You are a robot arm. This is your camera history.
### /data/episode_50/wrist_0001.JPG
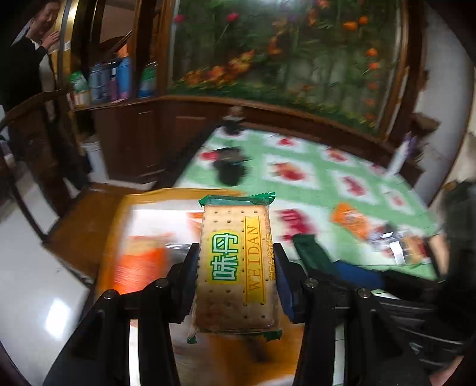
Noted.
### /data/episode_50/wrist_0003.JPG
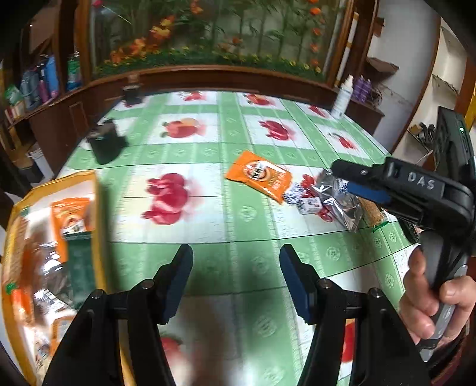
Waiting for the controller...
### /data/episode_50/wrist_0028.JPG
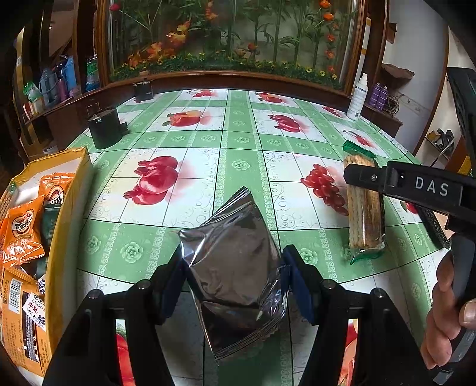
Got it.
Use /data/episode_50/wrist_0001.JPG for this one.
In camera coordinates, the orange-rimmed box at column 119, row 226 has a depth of 21 centimetres.
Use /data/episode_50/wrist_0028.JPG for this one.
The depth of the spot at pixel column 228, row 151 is 25 centimetres.
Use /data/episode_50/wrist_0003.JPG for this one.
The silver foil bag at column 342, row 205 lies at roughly 24 centimetres from the camera.
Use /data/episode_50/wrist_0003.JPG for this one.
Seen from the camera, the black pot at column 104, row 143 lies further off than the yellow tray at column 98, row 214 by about 7 centimetres.
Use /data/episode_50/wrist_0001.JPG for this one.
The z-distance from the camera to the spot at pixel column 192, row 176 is 37 centimetres.
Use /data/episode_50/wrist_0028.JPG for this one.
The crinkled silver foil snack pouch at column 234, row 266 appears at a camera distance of 10 centimetres.
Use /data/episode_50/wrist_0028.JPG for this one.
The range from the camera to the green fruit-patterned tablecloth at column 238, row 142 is 27 centimetres.
